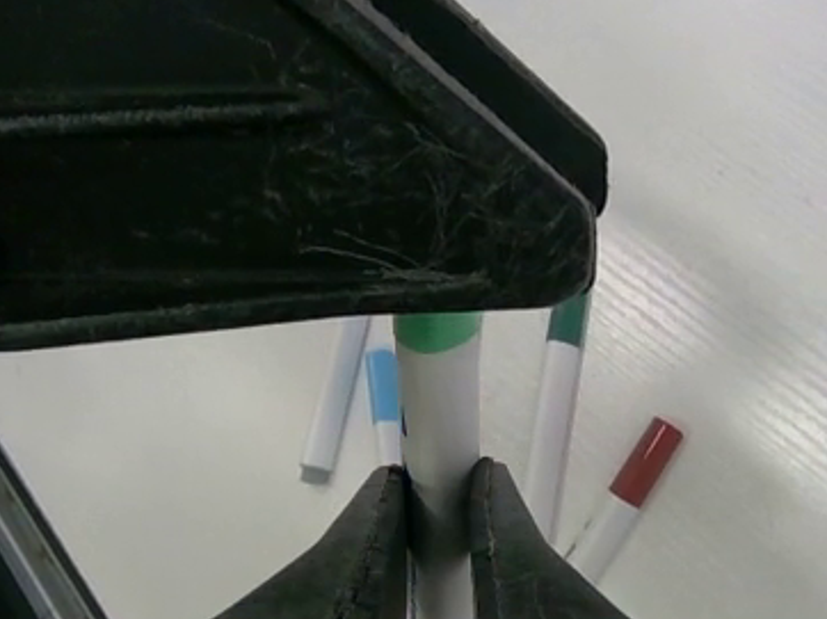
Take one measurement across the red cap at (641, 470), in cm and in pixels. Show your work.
Actual size ≈ 2.9 cm
Edge pixels: (623, 498), (671, 425)
Size in the image = √((671 - 623)² + (498 - 425)²) = 87 px
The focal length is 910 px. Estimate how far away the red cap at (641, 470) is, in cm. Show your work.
Distance from the camera = focal length × actual size / size in the image = 910 × 2.9 / 87 = 30.3 cm
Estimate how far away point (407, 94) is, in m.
0.10
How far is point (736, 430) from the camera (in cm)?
30.0
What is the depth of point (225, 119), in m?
0.10
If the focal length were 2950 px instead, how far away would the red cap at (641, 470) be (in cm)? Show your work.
Distance from the camera = focal length × actual size / size in the image = 2950 × 2.9 / 87 = 98.3 cm
